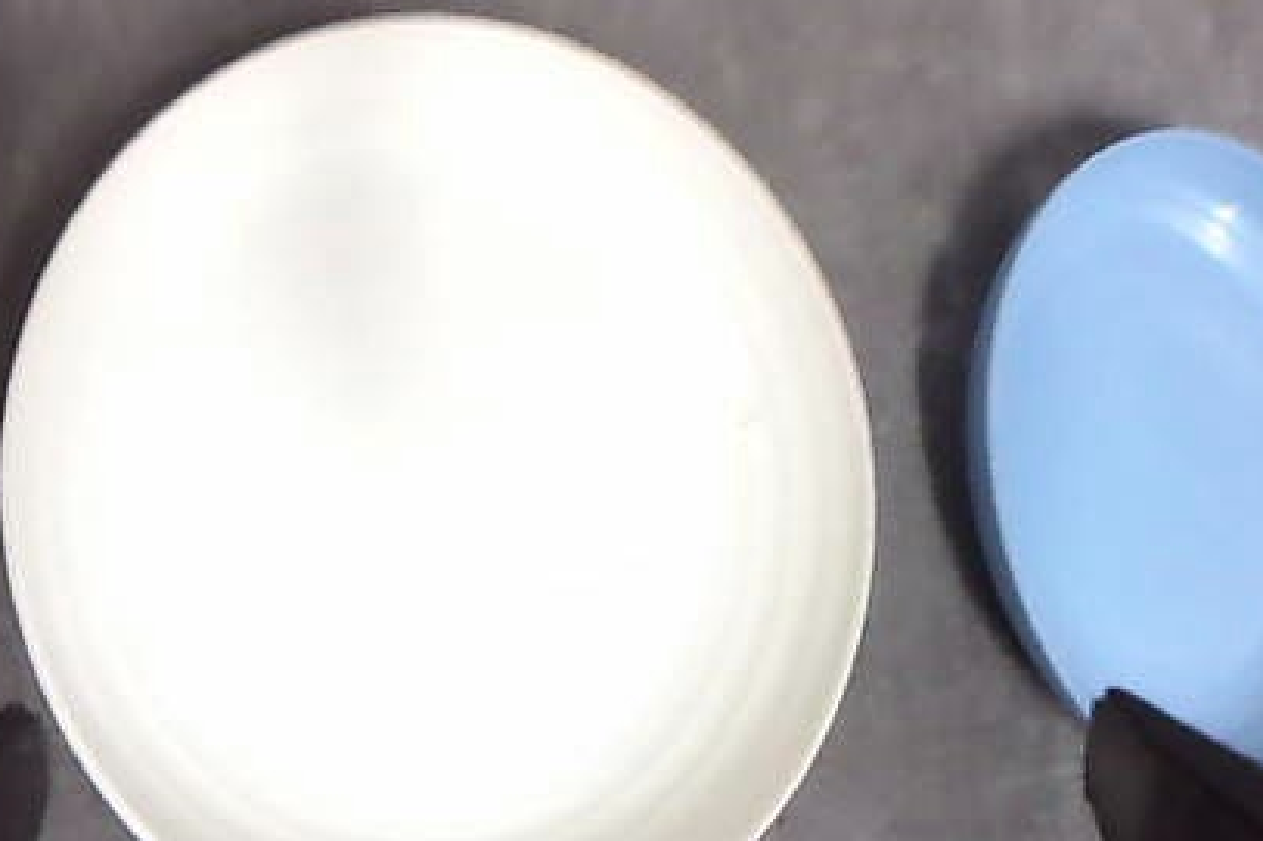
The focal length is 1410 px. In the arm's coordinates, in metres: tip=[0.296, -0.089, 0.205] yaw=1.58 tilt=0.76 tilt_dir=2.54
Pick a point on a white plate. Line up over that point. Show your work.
White plate: pixel (442, 460)
Spot straight below the gripper: (151, 749)
Offset right in the image ≈ 0.063 m
Offset up in the image ≈ 0.062 m
Image right, in the arm's axes = (cos(yaw), sin(yaw)) = (cos(1.58), sin(1.58)) = (-0.009, 1.000)
Image up, in the arm's axes = (-sin(yaw), cos(yaw)) = (-1.000, -0.009)
Move = offset right · image right + offset up · image up = 0.063 · (-0.009, 1.000) + 0.062 · (-1.000, -0.009) = (-0.063, 0.062) m
Target = tip + move = (0.296, -0.089) + (-0.063, 0.062) = (0.233, -0.027) m
Distance to move = √((-0.063)² + 0.062²) = 0.088 m
Lined up to begin with (within 0.02 m)? 0.088 ≥ 0.02, so no
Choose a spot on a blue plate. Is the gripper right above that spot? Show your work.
Blue plate: pixel (1193, 411)
Spot straight below the gripper: (151, 749)
Offset right in the image ≈ 0.318 m
Offset up in the image ≈ 0.100 m
Image right, in the arm's axes = (cos(yaw), sin(yaw)) = (cos(1.58), sin(1.58)) = (-0.009, 1.000)
Image up, in the arm's axes = (-sin(yaw), cos(yaw)) = (-1.000, -0.009)
Move = offset right · image right + offset up · image up = 0.318 · (-0.009, 1.000) + 0.100 · (-1.000, -0.009) = (-0.103, 0.317) m
Target = tip + move = (0.296, -0.089) + (-0.103, 0.317) = (0.193, 0.228) m
Distance to move = √((-0.103)² + 0.317²) = 0.333 m
Lined up (within 0.02 m)? 0.333 ≥ 0.02, so no
